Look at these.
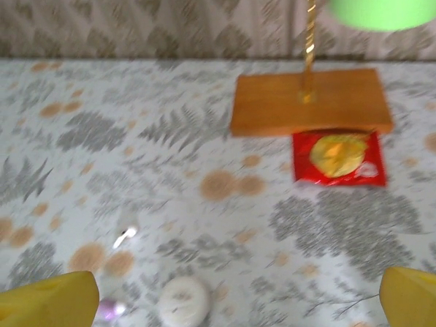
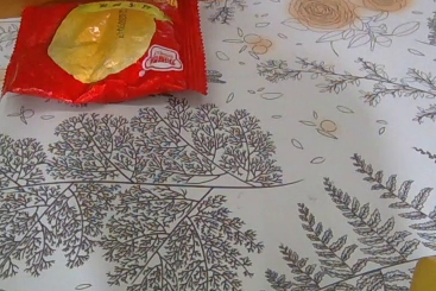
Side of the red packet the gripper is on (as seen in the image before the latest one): left
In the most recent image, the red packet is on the left.
